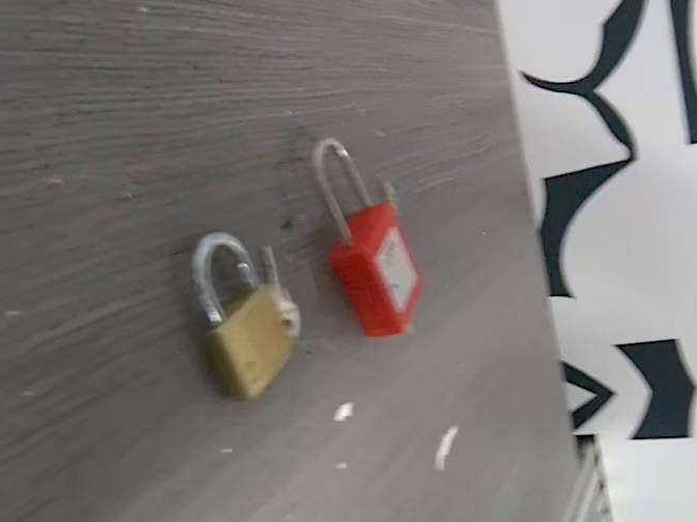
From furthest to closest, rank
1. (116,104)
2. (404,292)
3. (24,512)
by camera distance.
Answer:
(404,292)
(116,104)
(24,512)

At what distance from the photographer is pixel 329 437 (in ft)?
0.98

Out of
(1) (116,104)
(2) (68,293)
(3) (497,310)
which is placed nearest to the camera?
(2) (68,293)

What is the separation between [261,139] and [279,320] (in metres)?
0.07

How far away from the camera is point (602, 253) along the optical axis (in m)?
0.68

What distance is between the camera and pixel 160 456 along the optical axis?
217 mm

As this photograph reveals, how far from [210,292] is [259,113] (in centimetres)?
8.1

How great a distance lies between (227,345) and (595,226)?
526mm

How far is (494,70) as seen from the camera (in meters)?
0.59

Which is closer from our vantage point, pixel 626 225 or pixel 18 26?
pixel 18 26

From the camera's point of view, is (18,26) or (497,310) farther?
(497,310)

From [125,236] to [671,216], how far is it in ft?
1.84

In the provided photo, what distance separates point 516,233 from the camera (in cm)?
57.7

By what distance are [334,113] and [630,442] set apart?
0.52 metres

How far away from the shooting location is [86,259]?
20.8 cm

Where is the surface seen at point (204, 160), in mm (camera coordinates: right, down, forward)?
(-50, -32, 260)

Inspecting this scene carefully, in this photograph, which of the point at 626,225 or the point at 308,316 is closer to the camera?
the point at 308,316

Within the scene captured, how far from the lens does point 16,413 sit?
0.587 feet

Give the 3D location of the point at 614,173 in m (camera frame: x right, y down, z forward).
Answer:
(0.250, -0.073, 0.663)

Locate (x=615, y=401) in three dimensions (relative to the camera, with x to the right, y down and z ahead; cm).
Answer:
(27.7, 13.7, 70.1)

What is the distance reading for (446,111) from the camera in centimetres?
47.9

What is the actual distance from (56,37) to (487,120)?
0.39m

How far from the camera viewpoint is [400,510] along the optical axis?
34.1cm
